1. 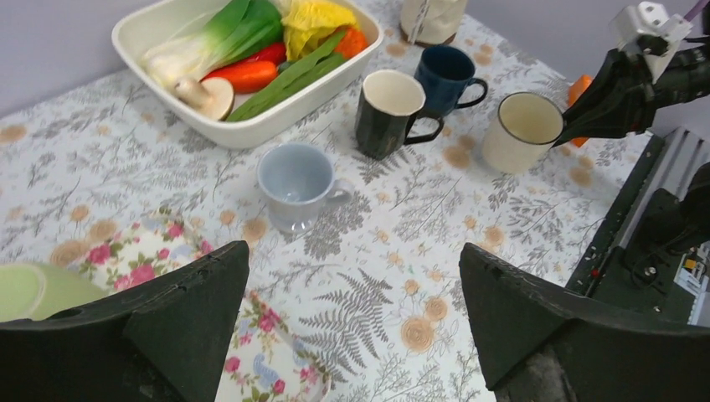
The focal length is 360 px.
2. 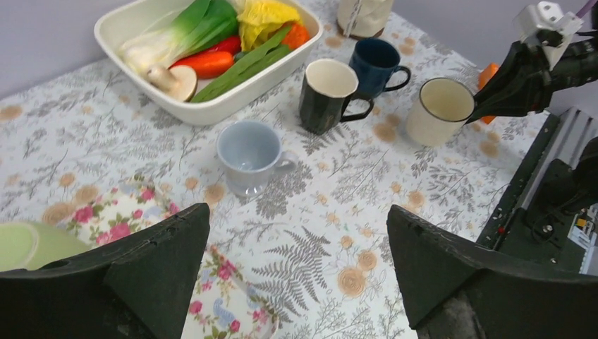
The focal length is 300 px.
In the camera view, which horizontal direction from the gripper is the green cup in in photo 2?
left
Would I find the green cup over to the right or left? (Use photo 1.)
left
